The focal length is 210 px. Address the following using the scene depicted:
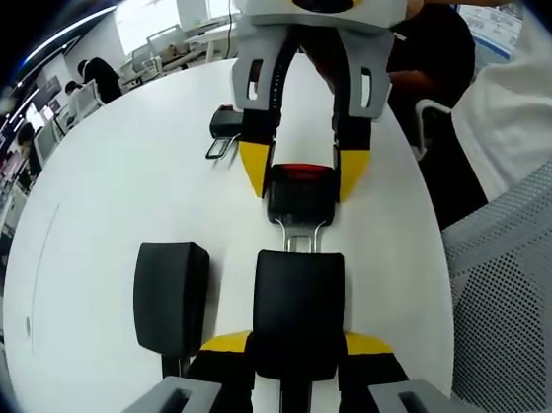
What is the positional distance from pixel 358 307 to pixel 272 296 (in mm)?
64

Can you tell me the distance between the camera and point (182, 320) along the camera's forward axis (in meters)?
0.099

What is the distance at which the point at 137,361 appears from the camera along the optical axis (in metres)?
0.100

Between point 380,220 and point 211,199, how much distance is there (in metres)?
0.140

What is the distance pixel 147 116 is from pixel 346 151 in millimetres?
331

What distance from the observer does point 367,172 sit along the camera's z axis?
179 millimetres

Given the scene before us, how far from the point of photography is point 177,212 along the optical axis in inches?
6.63

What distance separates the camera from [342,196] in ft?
0.499

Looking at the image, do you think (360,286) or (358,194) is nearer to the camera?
(360,286)

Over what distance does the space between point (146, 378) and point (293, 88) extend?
0.379 meters

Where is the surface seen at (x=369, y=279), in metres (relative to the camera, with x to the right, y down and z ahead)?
(0.064, 0.049, 0.127)

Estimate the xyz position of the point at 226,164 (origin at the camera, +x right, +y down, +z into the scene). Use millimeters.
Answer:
(-47, -41, 195)

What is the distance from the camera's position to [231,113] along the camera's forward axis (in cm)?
20.9

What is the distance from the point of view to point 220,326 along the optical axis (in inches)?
4.57

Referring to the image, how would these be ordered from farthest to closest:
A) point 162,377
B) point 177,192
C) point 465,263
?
point 177,192 → point 465,263 → point 162,377

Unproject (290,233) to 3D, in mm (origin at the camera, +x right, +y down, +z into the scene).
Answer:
(10, 19, 147)

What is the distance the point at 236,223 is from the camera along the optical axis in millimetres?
158

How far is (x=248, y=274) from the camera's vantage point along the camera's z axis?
13.5cm

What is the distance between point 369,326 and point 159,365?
15.2 cm

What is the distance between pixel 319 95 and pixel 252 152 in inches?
7.56

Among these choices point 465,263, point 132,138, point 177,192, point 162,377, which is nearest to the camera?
point 162,377

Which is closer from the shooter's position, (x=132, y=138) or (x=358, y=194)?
(x=358, y=194)

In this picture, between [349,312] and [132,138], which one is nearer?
[349,312]
